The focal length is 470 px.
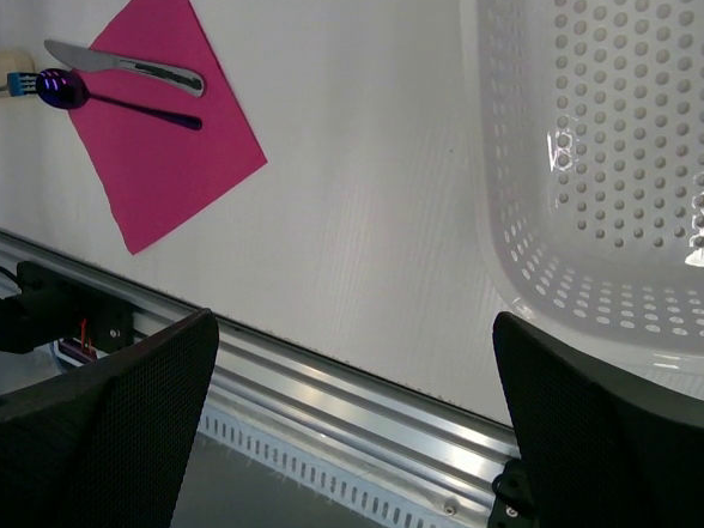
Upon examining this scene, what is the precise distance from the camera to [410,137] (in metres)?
0.340

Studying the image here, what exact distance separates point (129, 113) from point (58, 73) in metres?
0.089

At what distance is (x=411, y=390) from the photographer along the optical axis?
387 mm

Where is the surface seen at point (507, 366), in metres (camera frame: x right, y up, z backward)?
(0.045, -0.030, -0.134)

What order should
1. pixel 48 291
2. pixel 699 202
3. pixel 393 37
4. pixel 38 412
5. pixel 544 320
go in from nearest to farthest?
pixel 38 412, pixel 544 320, pixel 699 202, pixel 393 37, pixel 48 291

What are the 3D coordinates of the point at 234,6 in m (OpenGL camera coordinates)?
(-0.097, 0.212, -0.383)

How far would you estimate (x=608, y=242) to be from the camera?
29.3 cm

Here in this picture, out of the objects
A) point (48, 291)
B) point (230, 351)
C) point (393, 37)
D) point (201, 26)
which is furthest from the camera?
point (48, 291)

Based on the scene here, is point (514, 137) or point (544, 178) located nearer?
point (514, 137)

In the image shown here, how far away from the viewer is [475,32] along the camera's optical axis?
22.5cm

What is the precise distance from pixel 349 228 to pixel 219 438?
0.933ft

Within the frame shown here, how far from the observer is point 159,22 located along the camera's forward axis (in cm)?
42.0

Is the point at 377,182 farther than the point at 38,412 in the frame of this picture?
Yes

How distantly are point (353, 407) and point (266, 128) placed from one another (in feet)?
0.827

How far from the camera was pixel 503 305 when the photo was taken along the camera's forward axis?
335 millimetres

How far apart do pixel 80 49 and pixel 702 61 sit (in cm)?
52.5

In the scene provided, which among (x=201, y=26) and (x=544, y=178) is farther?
(x=201, y=26)

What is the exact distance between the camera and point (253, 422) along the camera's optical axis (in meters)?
0.473

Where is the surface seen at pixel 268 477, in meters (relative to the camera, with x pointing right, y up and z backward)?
(-0.085, -0.218, -0.480)

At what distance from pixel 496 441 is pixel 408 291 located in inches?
5.29

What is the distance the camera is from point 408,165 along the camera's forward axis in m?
0.345

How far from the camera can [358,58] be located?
1.129 feet
